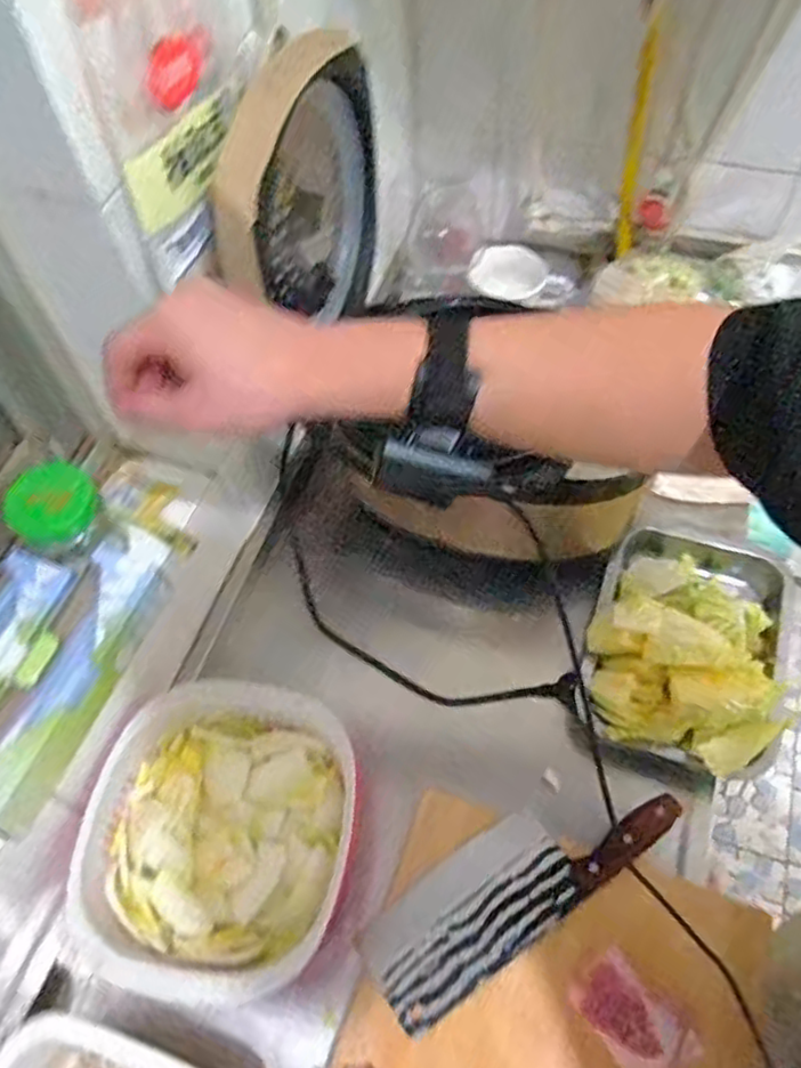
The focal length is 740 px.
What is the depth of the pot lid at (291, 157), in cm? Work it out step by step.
Edges: (315, 29), (314, 320)
Real size across the view ~ 25.6 cm
Apparent size = sqrt((315 - 314)**2 + (320 - 29)**2) = 291 px
Distance from the camera = focal length * real size / apparent size = 740 * 25.6 / 291 = 65.1 cm
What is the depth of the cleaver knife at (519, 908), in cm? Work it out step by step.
Edges: (396, 1020), (670, 795)
Real size across the view ~ 32.3 cm
Apparent size = sqrt((670 - 396)**2 + (1020 - 795)**2) = 355 px
Distance from the camera = focal length * real size / apparent size = 740 * 32.3 / 355 = 67.3 cm
